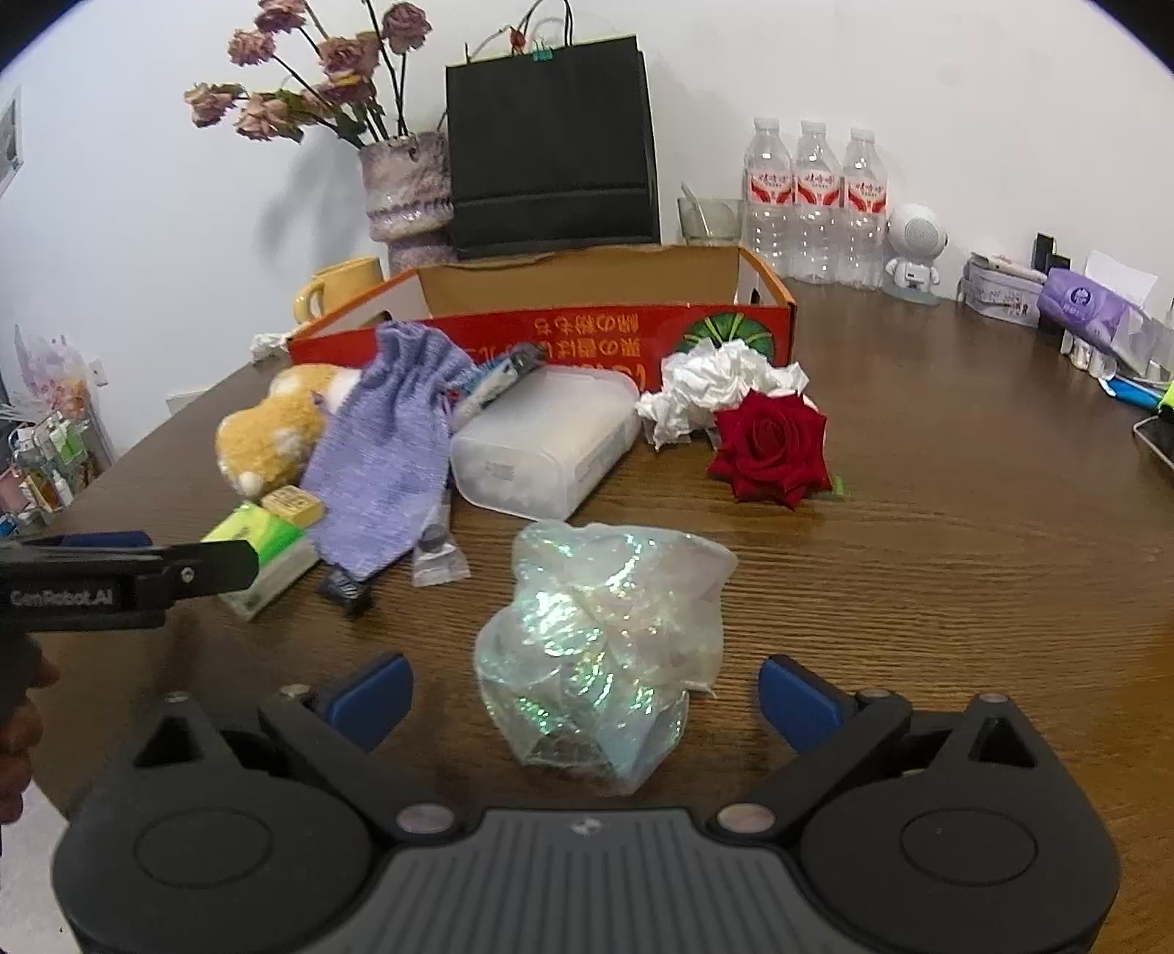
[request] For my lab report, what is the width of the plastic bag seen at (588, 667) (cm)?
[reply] The physical width of the plastic bag seen at (588, 667) comes out to 6.3 cm.
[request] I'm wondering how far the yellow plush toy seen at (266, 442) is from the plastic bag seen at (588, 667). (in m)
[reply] The distance of the plastic bag seen at (588, 667) from the yellow plush toy seen at (266, 442) is about 0.235 m.
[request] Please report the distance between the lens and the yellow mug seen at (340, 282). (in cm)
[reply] The camera sees the yellow mug seen at (340, 282) at a depth of 59.6 cm.
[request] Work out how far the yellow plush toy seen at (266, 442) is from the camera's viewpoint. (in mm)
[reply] The yellow plush toy seen at (266, 442) lies at roughly 263 mm from the camera.
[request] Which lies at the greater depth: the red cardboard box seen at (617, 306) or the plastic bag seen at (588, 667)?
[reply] Ranking the red cardboard box seen at (617, 306) and the plastic bag seen at (588, 667) by depth, the farther comes out as the red cardboard box.
